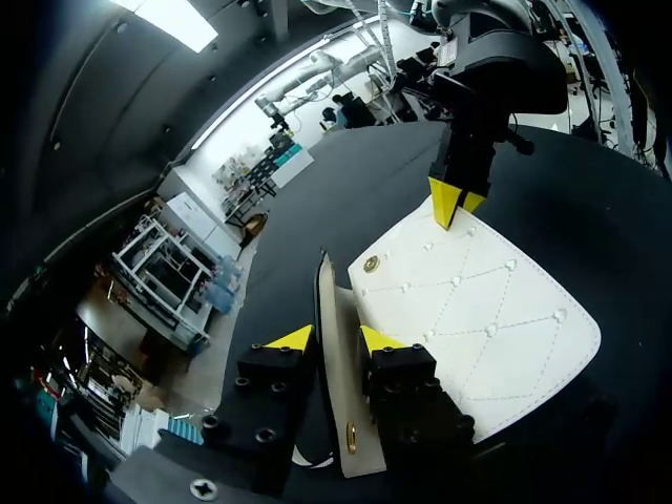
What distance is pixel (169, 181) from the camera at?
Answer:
Roughly 4360 mm.
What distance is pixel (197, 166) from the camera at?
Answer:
Roughly 4873 mm.
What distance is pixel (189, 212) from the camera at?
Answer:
Roughly 4169 mm.
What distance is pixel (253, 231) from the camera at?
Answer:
Roughly 5232 mm.
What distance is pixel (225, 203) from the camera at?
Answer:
Roughly 5138 mm.
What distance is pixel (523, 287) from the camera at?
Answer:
Roughly 92 mm.
